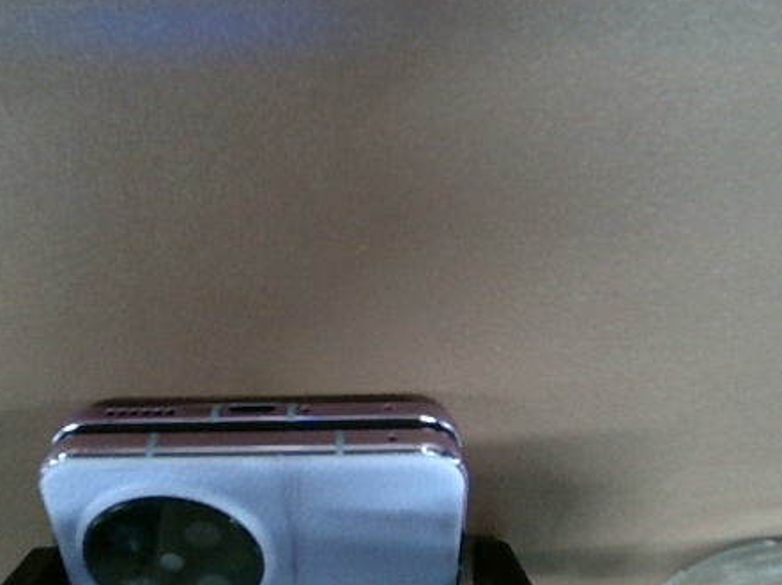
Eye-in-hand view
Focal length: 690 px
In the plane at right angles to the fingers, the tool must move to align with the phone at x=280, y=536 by 0cm right and 2cm up.
